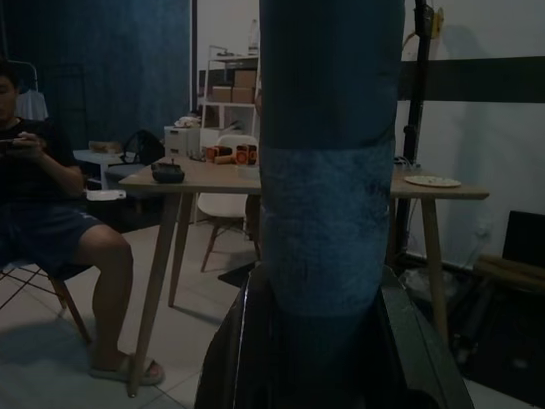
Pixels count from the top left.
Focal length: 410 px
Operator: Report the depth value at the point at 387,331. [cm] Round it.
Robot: Estimated at 7 cm.
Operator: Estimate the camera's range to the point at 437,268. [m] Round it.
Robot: The depth is 1.25 m.
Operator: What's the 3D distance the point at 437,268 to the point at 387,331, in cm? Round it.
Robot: Roughly 129 cm in a straight line.
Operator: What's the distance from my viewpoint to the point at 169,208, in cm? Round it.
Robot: It's roughly 124 cm from the lens.
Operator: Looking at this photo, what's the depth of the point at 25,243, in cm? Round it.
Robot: Approximately 128 cm.
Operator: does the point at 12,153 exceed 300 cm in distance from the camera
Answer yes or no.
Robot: No.
